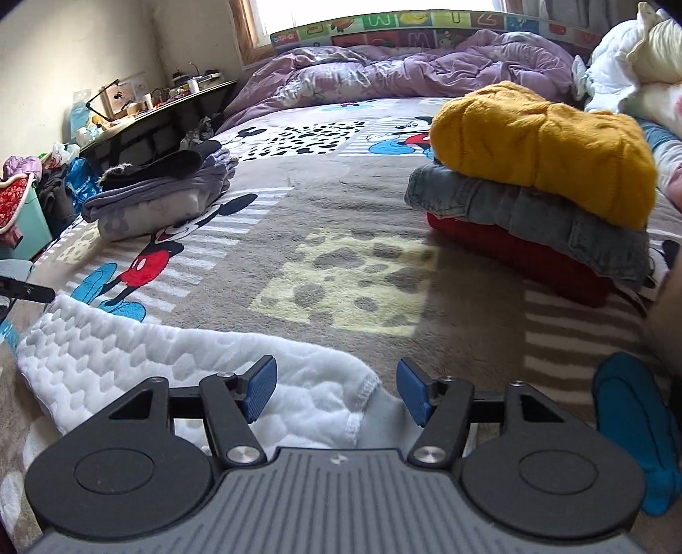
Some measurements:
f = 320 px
- Which would the camera see as farther away: the surface at (217, 31) or the surface at (535, 383)? Format: JSON
- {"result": "surface at (217, 31)"}
- I want to know how far the surface at (494, 273) is from the surface at (390, 295). Measure in millimetres. Format: JSON
- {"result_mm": 93}
- Given the surface at (111, 206) and the surface at (331, 483), return the one closer to the camera. Format: JSON
- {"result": "surface at (331, 483)"}
- Does the gap between the lens and the surface at (251, 31) exceed 600 millimeters? Format: JSON
- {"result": true}
- What's the range from the camera to the surface at (390, 295) in millimetres? Format: JSON
- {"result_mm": 251}
- Along the viewing direction, how far away is the surface at (494, 273) in millimetres? Format: JSON
- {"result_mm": 246}
